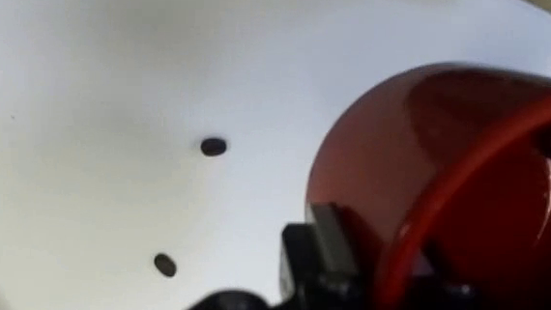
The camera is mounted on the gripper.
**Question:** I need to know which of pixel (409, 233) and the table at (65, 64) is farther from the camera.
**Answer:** table at (65, 64)

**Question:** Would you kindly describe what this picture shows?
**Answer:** A shiny red cup-like object is on the right, next to dark gripper parts at the bottom edge, with two small dark oval pieces on a pale surface to the left.

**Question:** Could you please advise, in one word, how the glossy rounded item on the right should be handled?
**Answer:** Gently

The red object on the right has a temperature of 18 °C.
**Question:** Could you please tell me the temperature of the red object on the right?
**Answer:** 18 °C

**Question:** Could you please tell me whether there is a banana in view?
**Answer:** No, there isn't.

